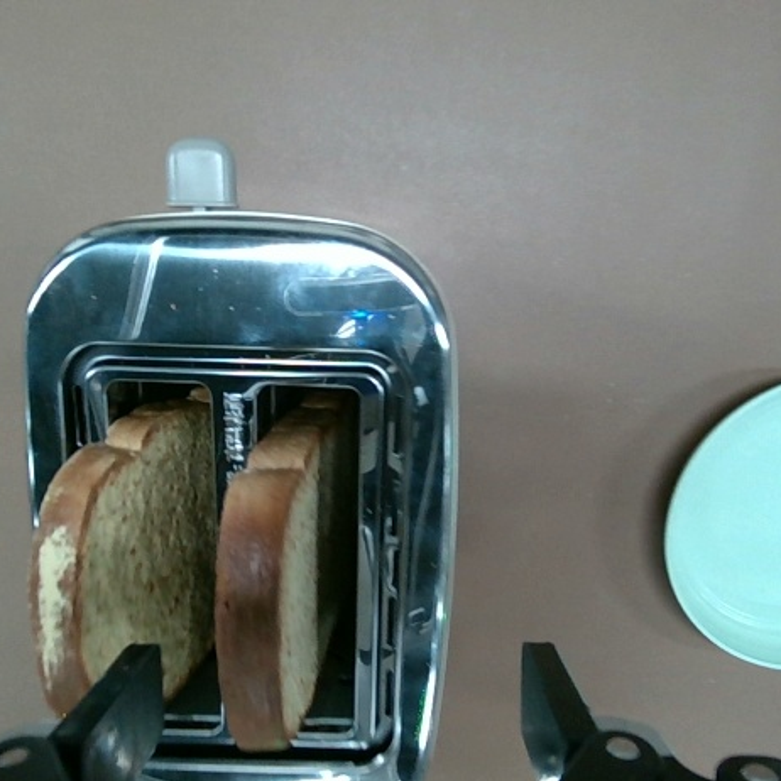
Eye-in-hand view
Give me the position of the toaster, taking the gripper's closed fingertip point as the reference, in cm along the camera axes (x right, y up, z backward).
[-3.3, 9.6, -5.1]
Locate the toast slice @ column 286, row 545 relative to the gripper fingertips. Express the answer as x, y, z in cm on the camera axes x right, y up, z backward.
[-1.9, 2.2, -3.4]
